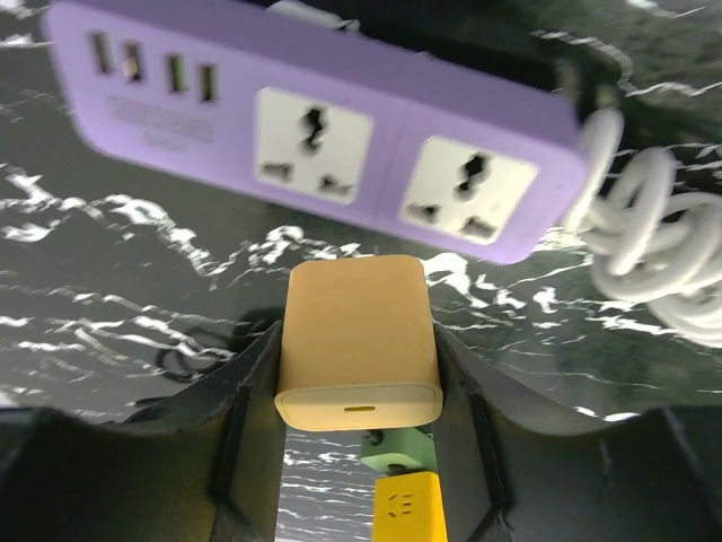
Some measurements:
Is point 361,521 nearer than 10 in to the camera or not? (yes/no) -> no
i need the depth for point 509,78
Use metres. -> Roughly 0.150 m.
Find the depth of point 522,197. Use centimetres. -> Roughly 14.1 cm from the viewpoint.
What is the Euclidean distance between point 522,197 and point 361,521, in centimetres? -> ~67.4 cm
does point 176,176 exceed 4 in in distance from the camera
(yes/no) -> yes
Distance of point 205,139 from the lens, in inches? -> Estimated at 5.6 in.
